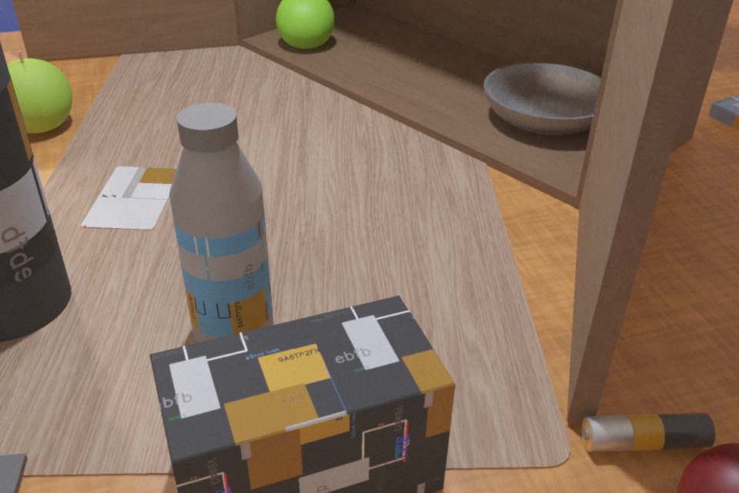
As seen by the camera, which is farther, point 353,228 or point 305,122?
point 305,122

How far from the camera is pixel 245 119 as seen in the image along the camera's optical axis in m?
0.700

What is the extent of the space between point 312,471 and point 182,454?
2.42 inches

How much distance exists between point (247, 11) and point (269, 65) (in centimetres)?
7.3

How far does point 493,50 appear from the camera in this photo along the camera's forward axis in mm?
805

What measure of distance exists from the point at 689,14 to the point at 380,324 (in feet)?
0.614

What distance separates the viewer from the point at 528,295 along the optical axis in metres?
0.506

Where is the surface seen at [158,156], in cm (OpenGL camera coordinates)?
(-17.8, 7.6, -64.3)

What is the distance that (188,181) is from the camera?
15.48 inches

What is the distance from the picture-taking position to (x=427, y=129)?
0.675 m

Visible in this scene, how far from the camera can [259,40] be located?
831 millimetres

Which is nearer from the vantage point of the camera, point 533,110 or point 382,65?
point 533,110

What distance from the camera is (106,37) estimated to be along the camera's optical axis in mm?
799

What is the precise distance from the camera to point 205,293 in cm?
42.8

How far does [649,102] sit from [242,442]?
213 mm

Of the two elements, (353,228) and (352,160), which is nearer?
(353,228)

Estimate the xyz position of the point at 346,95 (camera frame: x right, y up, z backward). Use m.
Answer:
(-0.023, 0.147, -0.739)
